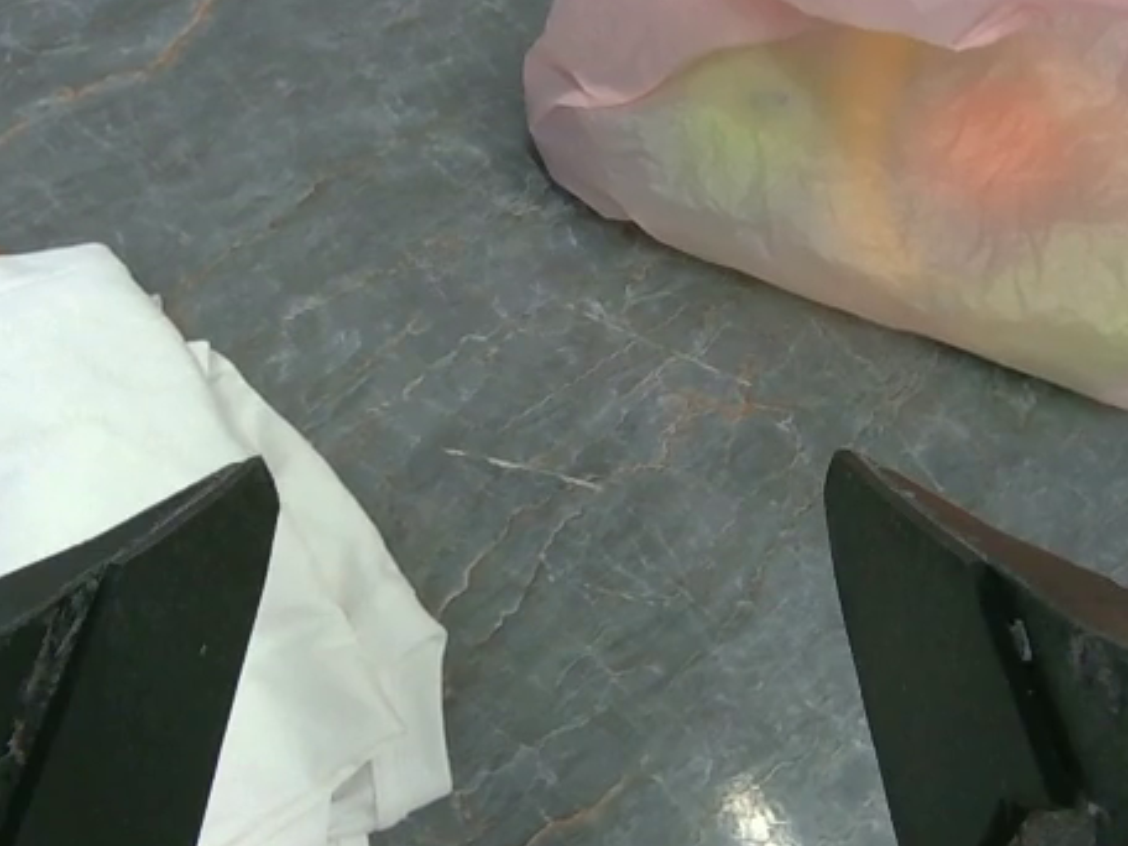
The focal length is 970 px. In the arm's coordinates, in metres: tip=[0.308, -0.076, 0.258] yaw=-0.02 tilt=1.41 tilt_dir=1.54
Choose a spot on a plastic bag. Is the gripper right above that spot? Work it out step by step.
Plastic bag: pixel (980, 87)
Spot straight below the gripper: (496, 743)
Error right in the image: about 0.203 m
Error up in the image: about 0.262 m
Image right, in the arm's axes = (cos(yaw), sin(yaw)) = (cos(-0.02), sin(-0.02)) = (1.000, -0.020)
Image up, in the arm's axes = (-sin(yaw), cos(yaw)) = (0.020, 1.000)
Move = error right * image right + error up * image up = 0.203 * (1.000, -0.020) + 0.262 * (0.020, 1.000) = (0.208, 0.258) m
New position = tip + move = (0.308, -0.076) + (0.208, 0.258) = (0.516, 0.182) m
Distance to move = sqrt(0.208^2 + 0.258^2) = 0.331 m
Lined up (within 0.02 m)? 0.331 >= 0.02, so no
